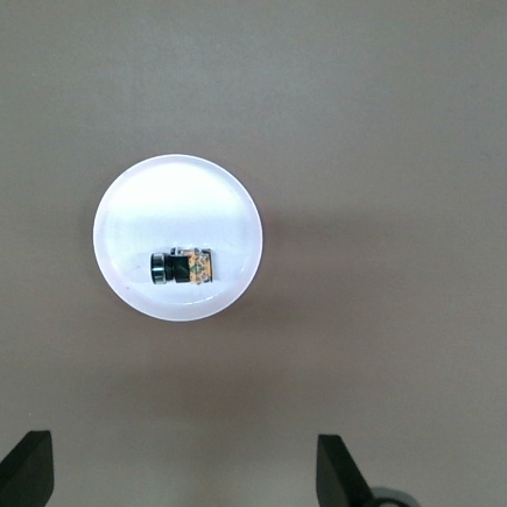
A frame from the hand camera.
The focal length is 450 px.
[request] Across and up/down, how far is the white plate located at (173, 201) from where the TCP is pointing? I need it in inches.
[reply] left: 1.4; up: 4.3
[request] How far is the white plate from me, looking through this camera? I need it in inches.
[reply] 19.5
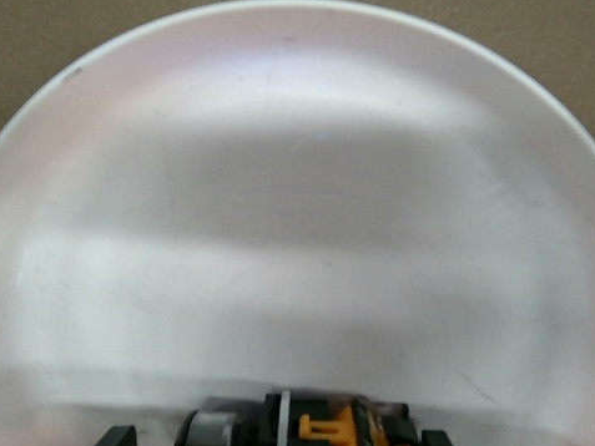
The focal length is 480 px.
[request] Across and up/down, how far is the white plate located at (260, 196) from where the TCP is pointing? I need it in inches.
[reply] left: 0.2; up: 3.2
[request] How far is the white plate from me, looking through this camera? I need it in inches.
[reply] 5.0
